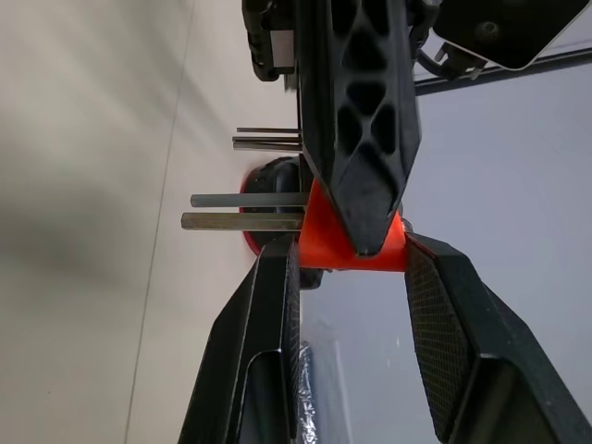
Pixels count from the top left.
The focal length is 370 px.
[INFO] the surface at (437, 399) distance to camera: 7 centimetres
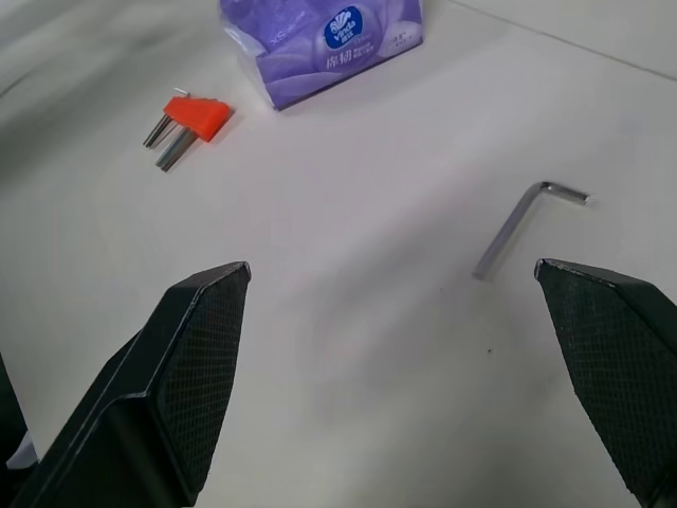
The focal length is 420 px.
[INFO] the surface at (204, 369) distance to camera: 7 centimetres
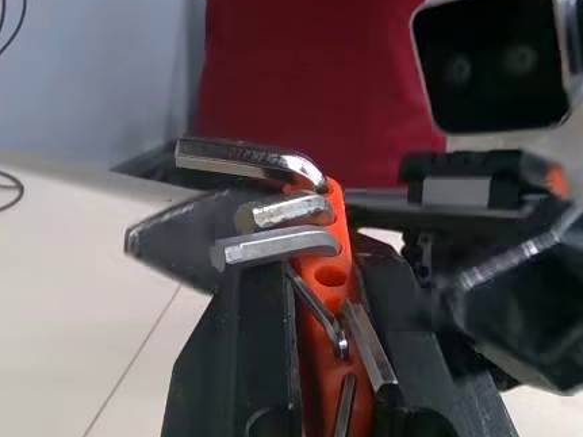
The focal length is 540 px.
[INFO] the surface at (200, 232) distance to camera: 11 centimetres
